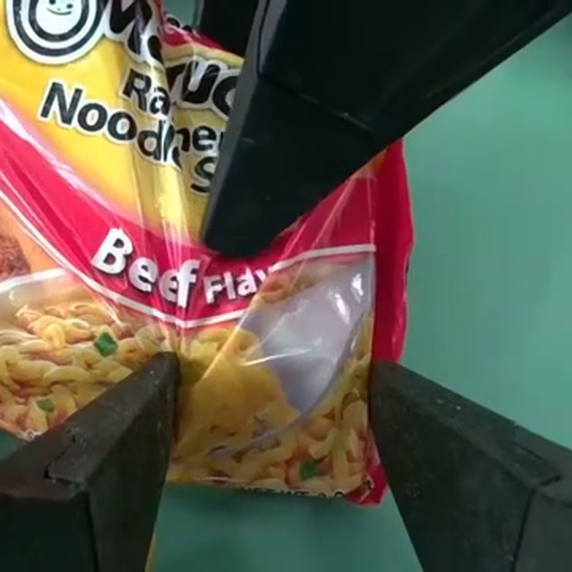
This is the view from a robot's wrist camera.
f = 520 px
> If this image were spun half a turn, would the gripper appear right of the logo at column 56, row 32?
no
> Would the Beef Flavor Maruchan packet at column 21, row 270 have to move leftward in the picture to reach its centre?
no
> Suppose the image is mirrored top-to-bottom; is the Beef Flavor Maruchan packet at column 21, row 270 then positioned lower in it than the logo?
no
